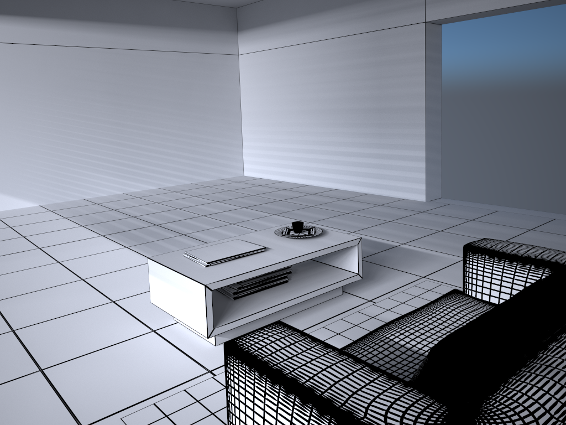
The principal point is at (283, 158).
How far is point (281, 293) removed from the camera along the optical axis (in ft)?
9.59

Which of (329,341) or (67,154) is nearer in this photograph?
(329,341)

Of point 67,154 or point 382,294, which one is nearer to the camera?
point 382,294

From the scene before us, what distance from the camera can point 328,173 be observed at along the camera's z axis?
7429mm

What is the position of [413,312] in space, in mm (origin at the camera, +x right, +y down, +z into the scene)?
(593, 701, 2219)

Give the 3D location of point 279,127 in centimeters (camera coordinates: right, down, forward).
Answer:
(-6, -52, 820)

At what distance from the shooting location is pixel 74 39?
7.01 m

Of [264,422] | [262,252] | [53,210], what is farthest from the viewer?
[53,210]

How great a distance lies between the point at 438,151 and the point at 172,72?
4416 mm

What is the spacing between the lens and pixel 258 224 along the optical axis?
5.29m

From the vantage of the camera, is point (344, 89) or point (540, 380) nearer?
point (540, 380)

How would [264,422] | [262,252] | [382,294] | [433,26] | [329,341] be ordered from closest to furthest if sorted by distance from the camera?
[264,422], [329,341], [262,252], [382,294], [433,26]

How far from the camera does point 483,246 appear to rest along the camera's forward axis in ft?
7.80

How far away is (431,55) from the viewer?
6065 mm

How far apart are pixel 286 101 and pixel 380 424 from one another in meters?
7.09

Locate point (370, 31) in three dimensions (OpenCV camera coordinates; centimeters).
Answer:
(118, -171, 658)

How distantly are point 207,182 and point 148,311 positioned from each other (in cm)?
535

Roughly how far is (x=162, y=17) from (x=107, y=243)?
4423mm

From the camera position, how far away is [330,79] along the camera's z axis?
7217 millimetres

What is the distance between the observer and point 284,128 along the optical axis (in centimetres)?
811

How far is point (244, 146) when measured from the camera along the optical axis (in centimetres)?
902

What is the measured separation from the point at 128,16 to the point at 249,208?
3689 mm

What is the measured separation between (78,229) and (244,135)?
4.15 m
